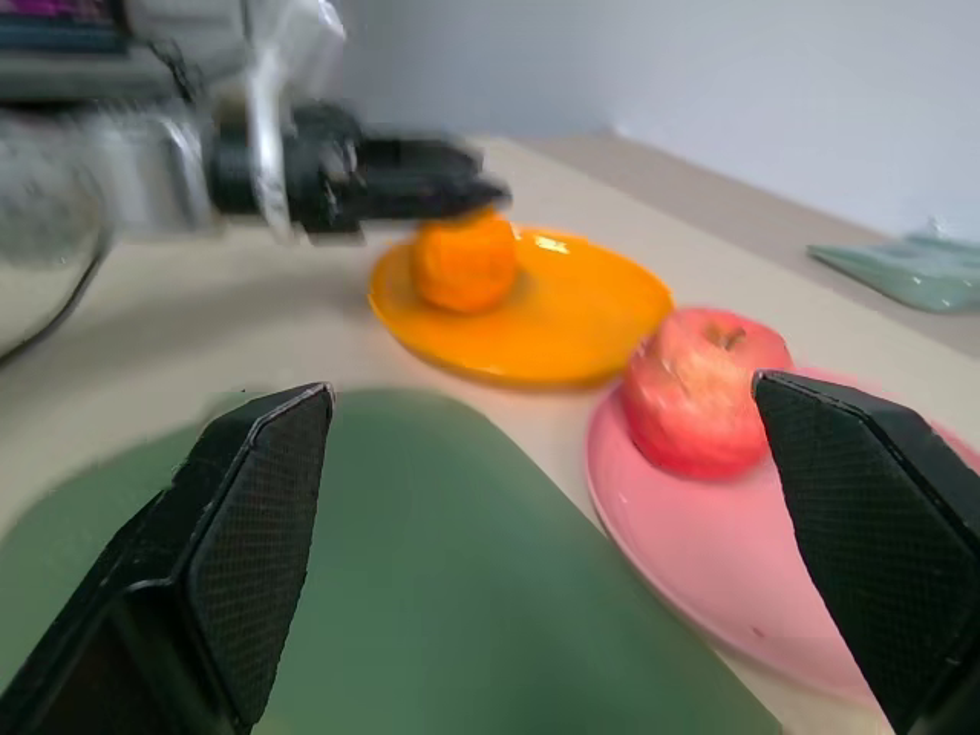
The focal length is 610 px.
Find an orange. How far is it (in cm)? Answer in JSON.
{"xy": [463, 259], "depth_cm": 36.8}
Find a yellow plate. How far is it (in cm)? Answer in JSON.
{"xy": [574, 320], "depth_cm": 39.9}
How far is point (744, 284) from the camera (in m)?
0.491
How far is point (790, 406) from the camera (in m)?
0.091
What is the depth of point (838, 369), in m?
0.384
